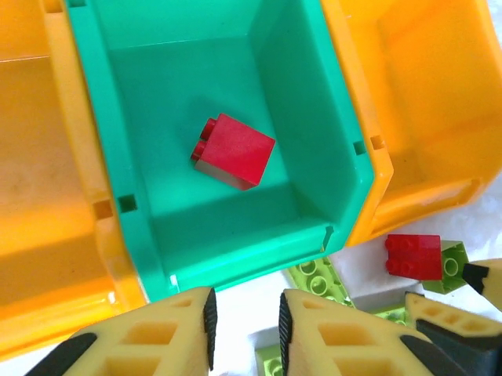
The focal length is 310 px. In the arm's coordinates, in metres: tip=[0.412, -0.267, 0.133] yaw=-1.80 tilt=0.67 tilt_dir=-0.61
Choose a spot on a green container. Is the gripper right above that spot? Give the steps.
Green container: pixel (104, 140)
Where the gripper would land: (208, 276)
Gap right in the picture ~ -0.050 m
Gap up in the picture ~ 0.058 m
Picture right, in the arm's axes = (cos(yaw), sin(yaw)) = (cos(-1.80), sin(-1.80)) = (-0.227, -0.974)
Picture up, in the arm's axes = (-sin(yaw), cos(yaw)) = (0.974, -0.227)
Move = gap right * picture right + gap up * picture up = -0.050 * (-0.227, -0.974) + 0.058 * (0.974, -0.227) = (0.068, 0.036) m
New position = tip + move = (0.412, -0.267) + (0.068, 0.036) = (0.480, -0.231) m
Length of the move = sqrt(0.068**2 + 0.036**2) = 0.077 m
Lined up (within 0.02 m)? 0.077 >= 0.02, so no
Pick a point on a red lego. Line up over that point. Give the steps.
Red lego: pixel (233, 151)
Where the gripper would land: (208, 276)
Gap right in the picture ~ 0.014 m
Gap up in the picture ~ 0.071 m
Picture right, in the arm's axes = (cos(yaw), sin(yaw)) = (cos(-1.80), sin(-1.80)) = (-0.227, -0.974)
Picture up, in the arm's axes = (-sin(yaw), cos(yaw)) = (0.974, -0.227)
Move = gap right * picture right + gap up * picture up = 0.014 * (-0.227, -0.974) + 0.071 * (0.974, -0.227) = (0.066, -0.030) m
New position = tip + move = (0.412, -0.267) + (0.066, -0.030) = (0.478, -0.297) m
Length of the move = sqrt(0.066**2 + (-0.030)**2) = 0.072 m
Lined up to begin with (within 0.02 m)? 0.072 >= 0.02, so no
